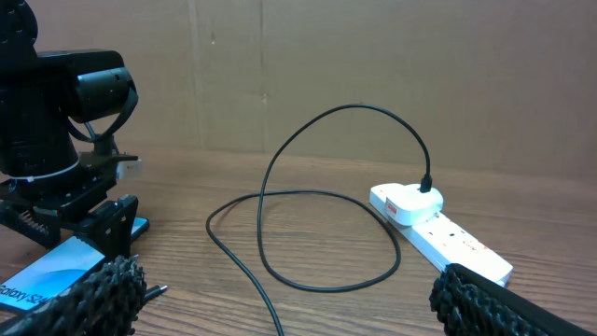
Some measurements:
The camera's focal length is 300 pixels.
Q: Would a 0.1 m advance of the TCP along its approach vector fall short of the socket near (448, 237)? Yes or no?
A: yes
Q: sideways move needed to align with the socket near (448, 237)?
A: Maybe 0.180 m right.
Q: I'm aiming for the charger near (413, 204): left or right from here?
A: Right, judging by the image.
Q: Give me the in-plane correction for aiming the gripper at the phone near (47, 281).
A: Move 0.265 m left and 0.172 m down.
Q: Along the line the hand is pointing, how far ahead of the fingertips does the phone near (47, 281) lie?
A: Approx. 0.165 m.
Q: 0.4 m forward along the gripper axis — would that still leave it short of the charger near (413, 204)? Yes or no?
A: no
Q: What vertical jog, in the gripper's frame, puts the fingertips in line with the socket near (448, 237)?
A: Move 0.154 m down.
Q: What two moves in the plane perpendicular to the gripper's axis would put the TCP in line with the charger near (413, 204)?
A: Move 0.145 m right and 0.128 m down.
